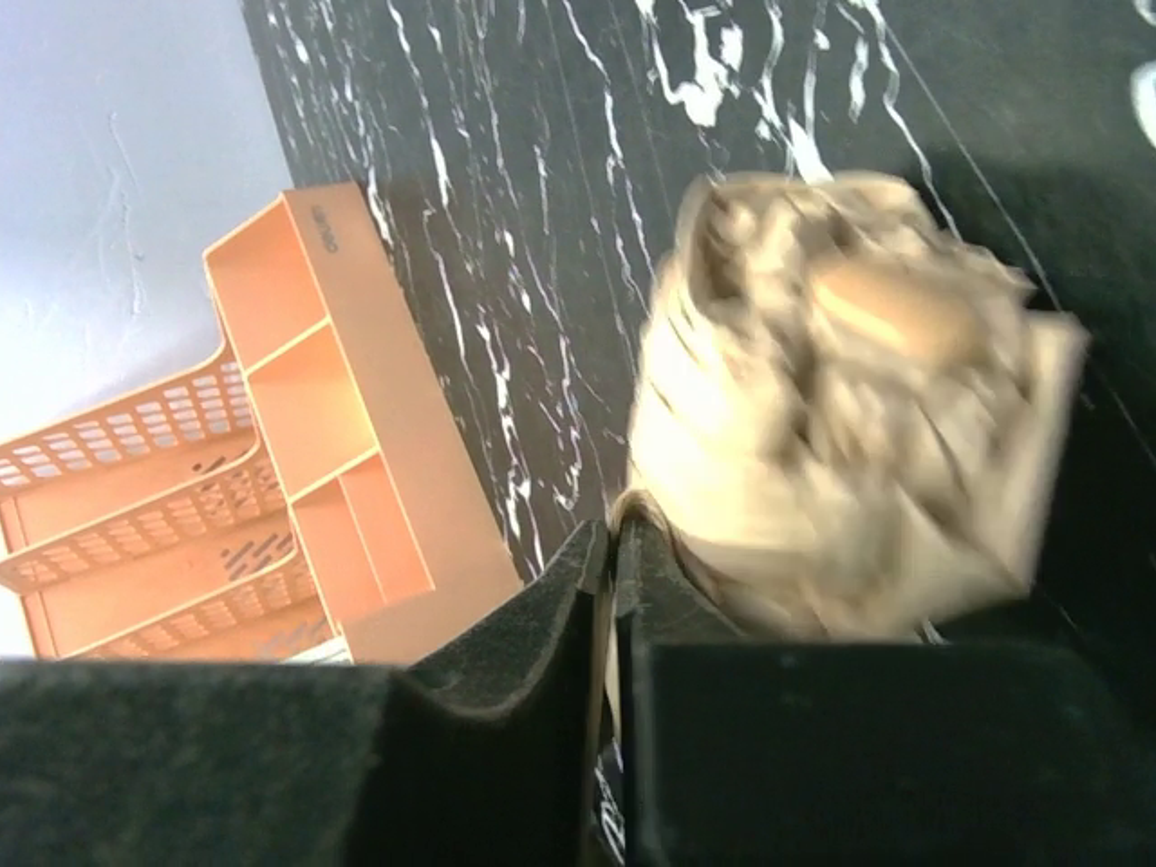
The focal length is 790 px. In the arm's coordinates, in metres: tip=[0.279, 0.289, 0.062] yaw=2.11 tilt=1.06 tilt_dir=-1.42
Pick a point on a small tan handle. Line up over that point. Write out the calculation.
Small tan handle: at (894, 307)
Where the gripper would land: (818, 457)
Offset right in the picture ≈ 0.035 m
Offset up in the picture ≈ 0.051 m
Picture right, in the arm's axes = (cos(yaw), sin(yaw)) = (cos(2.11), sin(2.11)) = (-0.513, 0.858)
Picture up, in the arm's axes = (-sin(yaw), cos(yaw)) = (-0.858, -0.513)
Move = offset right × picture right + offset up × picture up = 0.035 × (-0.513, 0.858) + 0.051 × (-0.858, -0.513) = (-0.062, 0.004) m
Goal = tip + move = (0.279, 0.289) + (-0.062, 0.004) = (0.217, 0.293) m
Length of the move = √((-0.062)² + 0.004²) = 0.062 m
Lined up already (within 0.02 m)? 0.062 ≥ 0.02, so no
